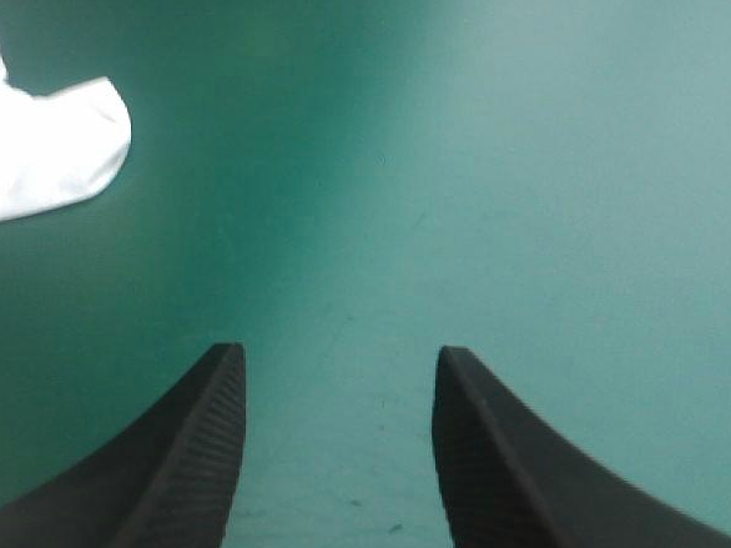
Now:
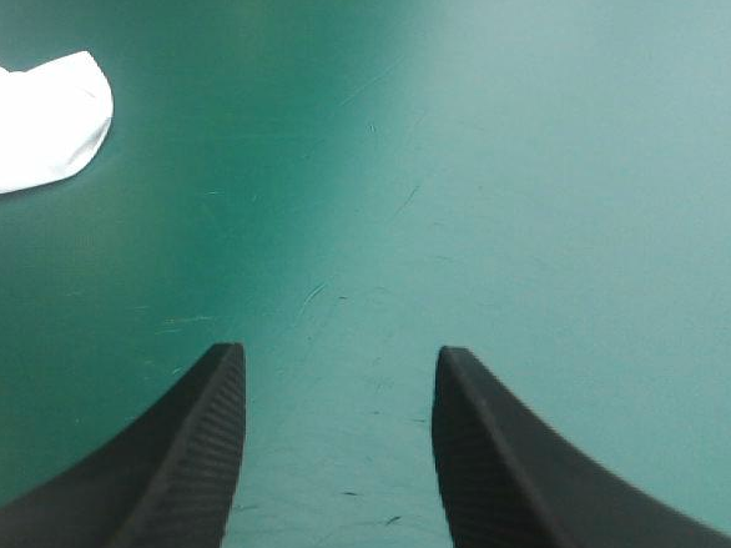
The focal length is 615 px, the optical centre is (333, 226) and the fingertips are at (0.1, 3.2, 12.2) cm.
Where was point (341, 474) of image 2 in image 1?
[346, 484]
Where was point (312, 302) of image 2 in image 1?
[321, 322]
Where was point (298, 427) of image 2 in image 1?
[306, 439]
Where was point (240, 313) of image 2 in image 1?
[251, 330]
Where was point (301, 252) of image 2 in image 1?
[311, 274]
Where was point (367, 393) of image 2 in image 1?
[373, 409]
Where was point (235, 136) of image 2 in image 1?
[249, 160]
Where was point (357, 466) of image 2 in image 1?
[362, 476]
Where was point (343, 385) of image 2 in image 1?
[350, 400]
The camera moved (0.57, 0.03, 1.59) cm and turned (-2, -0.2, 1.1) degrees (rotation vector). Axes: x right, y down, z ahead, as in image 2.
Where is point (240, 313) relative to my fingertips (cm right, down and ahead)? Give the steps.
Same point in image 1: (251, 330)
Lens distortion: small, but there's too little parallax to triangulate reliably
Depth by eye ≈ 29.2 cm
Right of the camera = (x - centre x) * depth / focal length = (240 - 333) * 29.2 / 615 = -4.4 cm
Down from the camera = (y - centre y) * depth / focal length = (313 - 226) * 29.2 / 615 = 4.1 cm
From the fingertips = (right, down, depth) - fingertips = (-4.4, 4.1, 29.2) - (0.1, 3.2, 12.2) = (-4.5, 0.9, 17.0) cm
Between the fingers? no
